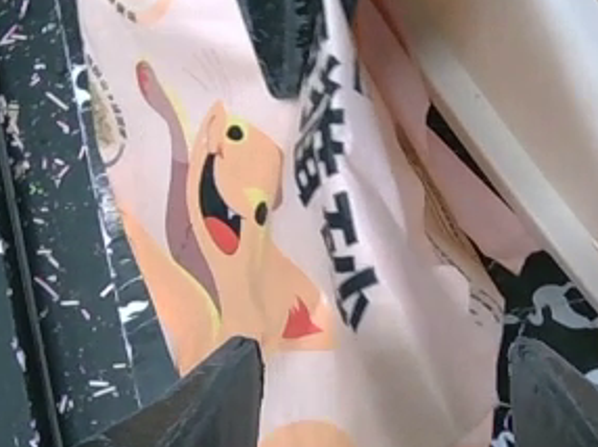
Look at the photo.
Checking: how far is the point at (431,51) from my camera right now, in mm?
about 269 millimetres
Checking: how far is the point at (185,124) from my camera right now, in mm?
about 255 millimetres
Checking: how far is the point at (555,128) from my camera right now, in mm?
about 238 millimetres
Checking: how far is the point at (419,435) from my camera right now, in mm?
about 170 millimetres
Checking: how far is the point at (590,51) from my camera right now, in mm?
about 214 millimetres
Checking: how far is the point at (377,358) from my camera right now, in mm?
about 168 millimetres
